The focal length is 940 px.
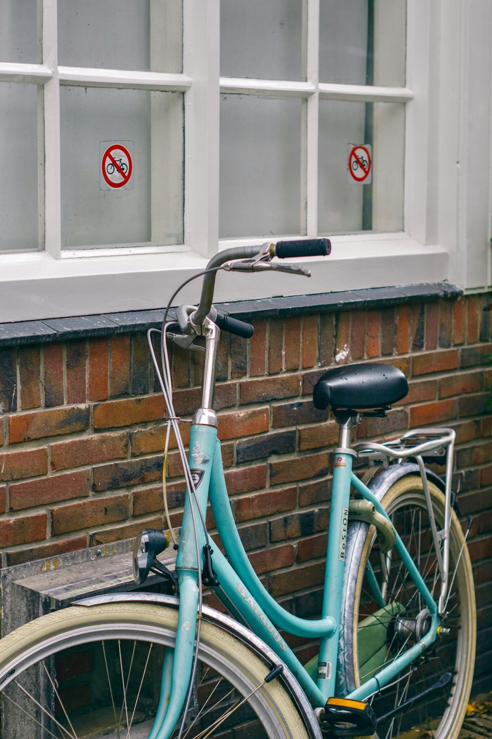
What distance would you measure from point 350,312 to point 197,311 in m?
1.03

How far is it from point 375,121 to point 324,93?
0.32m

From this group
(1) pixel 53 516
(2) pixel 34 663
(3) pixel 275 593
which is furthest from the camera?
(3) pixel 275 593

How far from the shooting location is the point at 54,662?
2.20 metres

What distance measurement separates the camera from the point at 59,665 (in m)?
2.41

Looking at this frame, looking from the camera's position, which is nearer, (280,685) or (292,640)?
(280,685)

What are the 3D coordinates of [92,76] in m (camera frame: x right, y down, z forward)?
(-0.41, -0.77, 2.47)

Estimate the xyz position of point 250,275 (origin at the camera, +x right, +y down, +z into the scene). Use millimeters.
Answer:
(12, -280, 2777)

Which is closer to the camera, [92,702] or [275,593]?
[92,702]

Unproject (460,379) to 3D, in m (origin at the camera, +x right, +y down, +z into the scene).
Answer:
(0.78, 0.04, 3.41)

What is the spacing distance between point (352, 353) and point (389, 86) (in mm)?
980

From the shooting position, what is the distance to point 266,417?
2.80 m

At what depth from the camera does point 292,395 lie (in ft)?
9.39

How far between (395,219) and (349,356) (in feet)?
2.03

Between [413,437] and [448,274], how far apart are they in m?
0.70

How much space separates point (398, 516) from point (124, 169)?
158 cm

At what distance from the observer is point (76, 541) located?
2.38m

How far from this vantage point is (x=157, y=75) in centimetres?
261

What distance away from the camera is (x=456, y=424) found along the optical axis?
342cm

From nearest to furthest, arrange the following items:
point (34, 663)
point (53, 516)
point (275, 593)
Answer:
point (34, 663) < point (53, 516) < point (275, 593)

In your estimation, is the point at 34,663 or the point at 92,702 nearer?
the point at 34,663

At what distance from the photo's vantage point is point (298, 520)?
2.93 m

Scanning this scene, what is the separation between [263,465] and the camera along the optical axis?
111 inches
